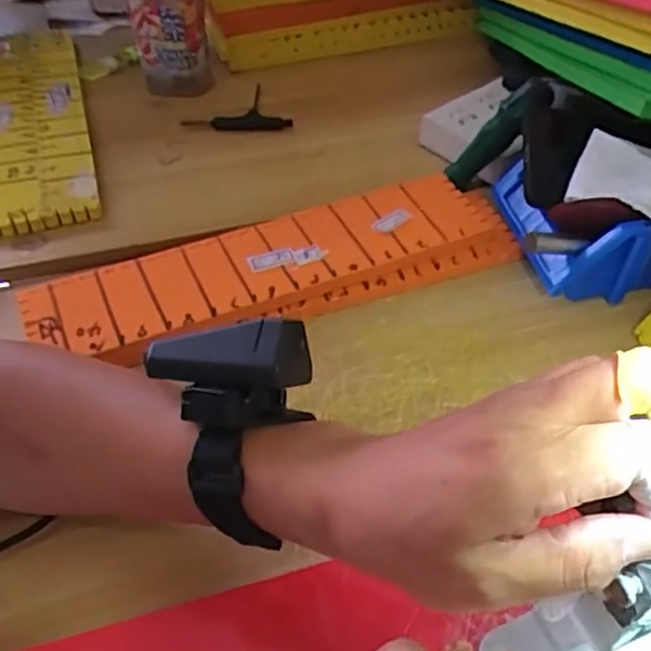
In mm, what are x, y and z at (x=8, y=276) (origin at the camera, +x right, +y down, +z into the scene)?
(-253, -39, 549)

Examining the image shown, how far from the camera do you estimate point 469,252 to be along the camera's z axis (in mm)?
541

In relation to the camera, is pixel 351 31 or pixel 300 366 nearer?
pixel 300 366

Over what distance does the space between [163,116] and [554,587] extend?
61.1 centimetres

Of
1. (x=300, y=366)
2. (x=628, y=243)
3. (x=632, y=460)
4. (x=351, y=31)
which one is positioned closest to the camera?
(x=632, y=460)

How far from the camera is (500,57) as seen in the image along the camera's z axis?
0.700 meters

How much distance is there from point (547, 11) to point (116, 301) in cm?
49.3

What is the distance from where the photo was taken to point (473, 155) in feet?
1.889

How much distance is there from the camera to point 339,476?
27.2 centimetres

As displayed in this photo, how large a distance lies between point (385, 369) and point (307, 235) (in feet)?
0.423

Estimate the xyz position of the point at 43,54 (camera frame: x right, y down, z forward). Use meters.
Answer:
(-0.321, -0.309, 0.791)

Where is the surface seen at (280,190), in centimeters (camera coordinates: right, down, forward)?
(-4.2, -12.5, 63.6)

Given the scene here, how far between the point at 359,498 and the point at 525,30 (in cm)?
58.3

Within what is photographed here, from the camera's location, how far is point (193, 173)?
0.654m

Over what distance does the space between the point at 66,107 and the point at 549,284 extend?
50.6cm

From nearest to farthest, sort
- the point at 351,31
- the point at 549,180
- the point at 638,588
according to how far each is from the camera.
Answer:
the point at 638,588 → the point at 549,180 → the point at 351,31

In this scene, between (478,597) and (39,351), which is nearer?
(478,597)

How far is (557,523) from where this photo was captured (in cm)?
23.4

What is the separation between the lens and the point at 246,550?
0.389m

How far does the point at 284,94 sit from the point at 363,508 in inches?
23.06

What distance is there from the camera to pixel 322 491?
10.73 inches

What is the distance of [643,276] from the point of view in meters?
0.469
